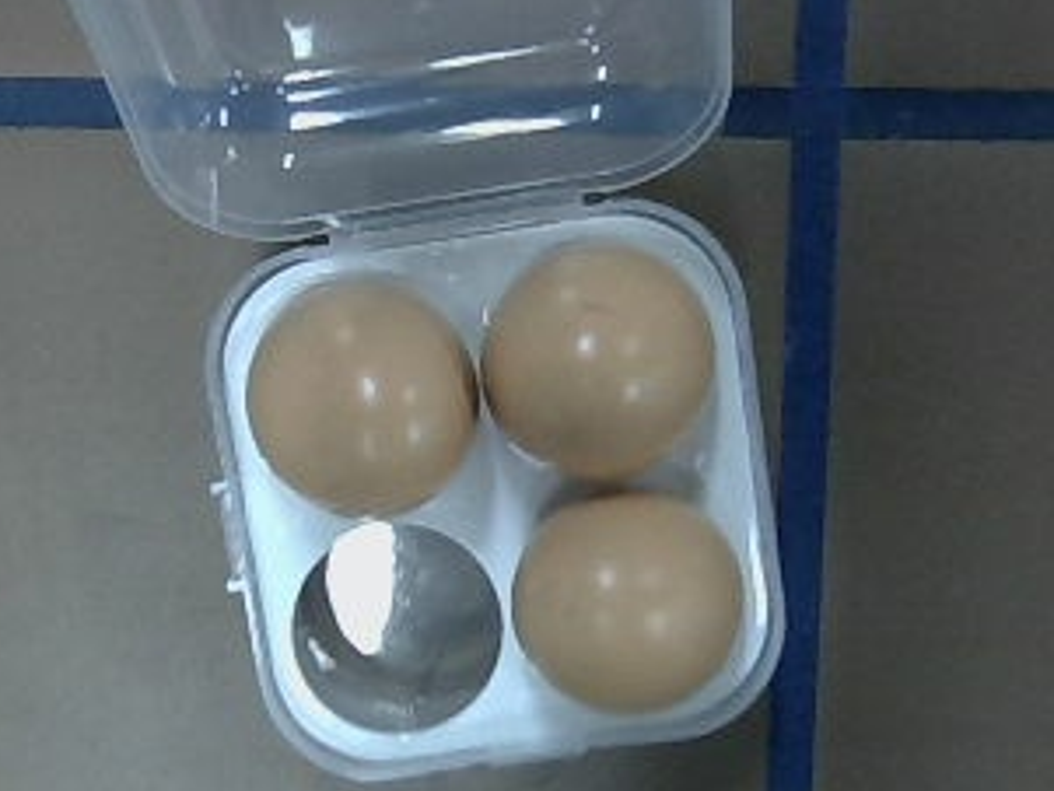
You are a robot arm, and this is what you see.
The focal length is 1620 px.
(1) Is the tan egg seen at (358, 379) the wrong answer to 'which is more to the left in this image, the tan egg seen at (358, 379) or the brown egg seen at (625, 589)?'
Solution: No
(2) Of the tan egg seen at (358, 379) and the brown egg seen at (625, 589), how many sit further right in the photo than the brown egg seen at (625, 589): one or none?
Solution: None
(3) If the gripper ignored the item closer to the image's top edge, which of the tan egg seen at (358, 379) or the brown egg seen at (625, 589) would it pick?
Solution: The brown egg
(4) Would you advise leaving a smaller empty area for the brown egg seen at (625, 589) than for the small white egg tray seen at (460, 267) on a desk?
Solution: Yes
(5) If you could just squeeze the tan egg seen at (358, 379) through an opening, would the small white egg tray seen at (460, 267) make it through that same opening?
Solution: No
